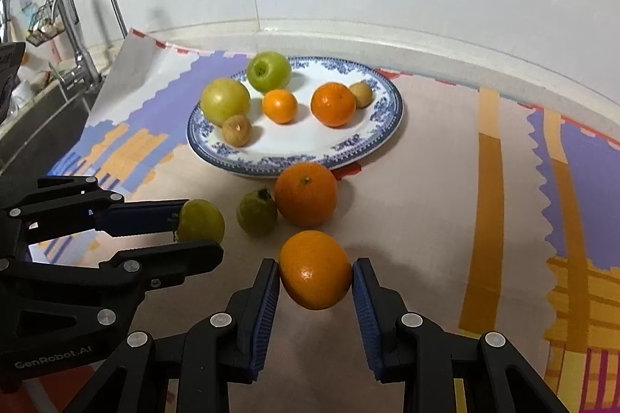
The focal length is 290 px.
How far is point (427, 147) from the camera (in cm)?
23.8
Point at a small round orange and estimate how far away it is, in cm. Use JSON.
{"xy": [315, 266], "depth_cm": 10.9}
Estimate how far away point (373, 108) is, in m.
0.27
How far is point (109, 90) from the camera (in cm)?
36.5
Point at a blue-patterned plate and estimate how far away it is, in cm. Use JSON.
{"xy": [274, 147], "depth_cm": 24.8}
